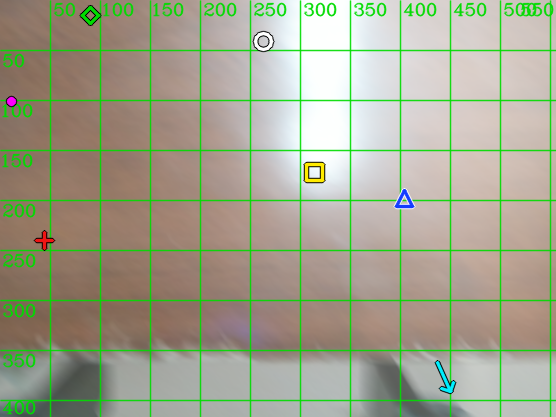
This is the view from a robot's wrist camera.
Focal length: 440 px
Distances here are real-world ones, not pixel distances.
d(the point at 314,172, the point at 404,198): 2 cm
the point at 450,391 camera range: 30 cm
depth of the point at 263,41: 12 cm
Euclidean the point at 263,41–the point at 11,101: 7 cm
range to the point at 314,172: 11 cm
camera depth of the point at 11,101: 11 cm
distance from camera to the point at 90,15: 12 cm
